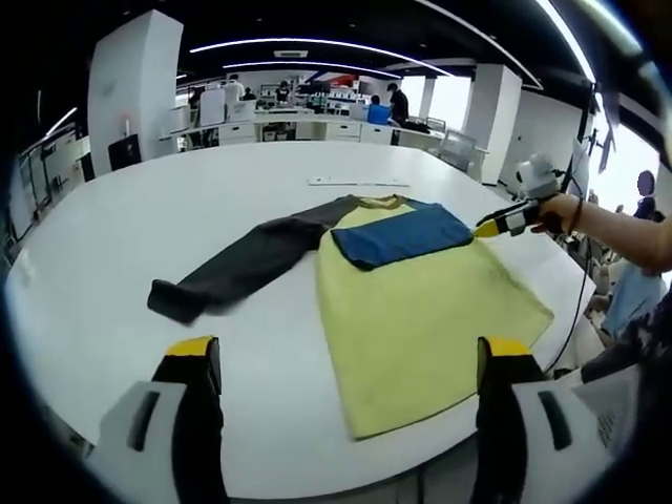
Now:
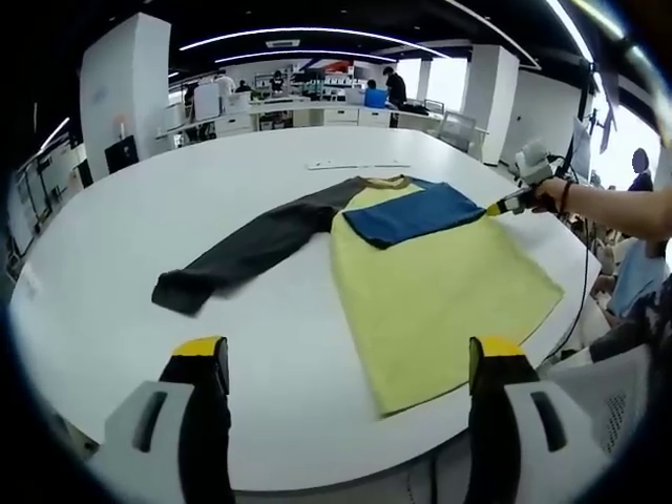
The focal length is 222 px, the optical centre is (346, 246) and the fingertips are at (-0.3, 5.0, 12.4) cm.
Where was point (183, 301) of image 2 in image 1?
[178, 310]
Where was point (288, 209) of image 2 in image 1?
[280, 224]
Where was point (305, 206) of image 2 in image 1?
[295, 222]
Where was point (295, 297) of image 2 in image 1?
[284, 316]
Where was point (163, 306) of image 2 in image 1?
[157, 312]
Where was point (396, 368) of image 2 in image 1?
[373, 391]
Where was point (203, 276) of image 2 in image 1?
[197, 288]
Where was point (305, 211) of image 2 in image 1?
[296, 227]
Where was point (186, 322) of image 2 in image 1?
[179, 332]
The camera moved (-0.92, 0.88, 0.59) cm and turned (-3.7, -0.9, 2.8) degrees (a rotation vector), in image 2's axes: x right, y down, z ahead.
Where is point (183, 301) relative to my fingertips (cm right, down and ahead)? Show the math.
Same point in image 1: (178, 310)
Lens distortion: too large to triangulate
Depth ~ 21.1 cm
Right of the camera ~ -19.8 cm
Down from the camera ~ 6.7 cm
From the fingertips = (right, down, depth) - fingertips = (-19.8, 6.7, 21.1) - (-0.3, 5.0, 12.4) = (-19.5, 1.7, 8.7) cm
Between the fingers? no
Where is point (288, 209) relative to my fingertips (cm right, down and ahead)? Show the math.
Same point in image 1: (280, 224)
Lens distortion: small
Corrected for the turn = (280, 224) rotated by (3.7, 0.9, -2.8) degrees = (282, 213)
Shift in x = 282 - 288 = -6 px, too small to triangulate
Depth ~ 34.5 cm
Right of the camera ~ -9.3 cm
Down from the camera ~ -6.0 cm
From the fingertips = (right, down, depth) - fingertips = (-9.3, -6.0, 34.5) - (-0.3, 5.0, 12.4) = (-9.0, -11.0, 22.1) cm
Between the fingers? no
